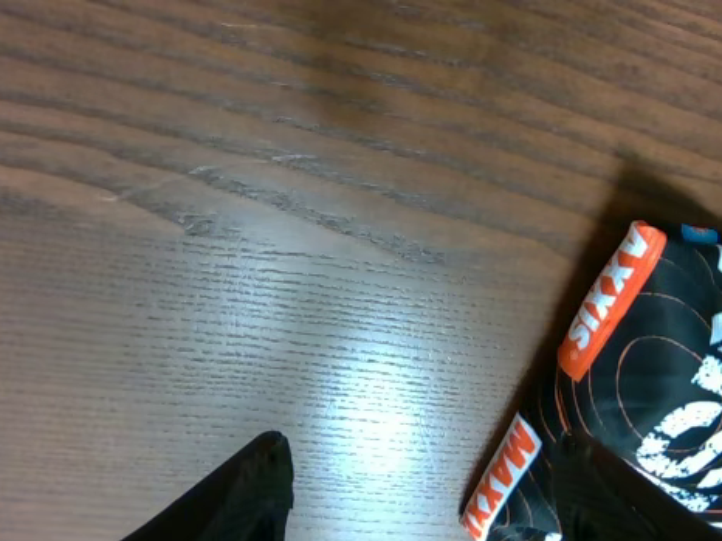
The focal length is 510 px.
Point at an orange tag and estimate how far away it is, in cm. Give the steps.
Pixel: (617, 286)
Opposite edges: (564, 369), (654, 228)
Apparent size = sqrt((654 - 564)^2 + (369 - 228)^2) = 167 px
Actual size: about 6.1 cm
Distance from the camera = focal length * actual size / apparent size = 510 * 6.1 / 167 = 18.6 cm
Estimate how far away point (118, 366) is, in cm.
19.1
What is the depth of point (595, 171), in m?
0.185
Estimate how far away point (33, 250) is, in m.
0.169
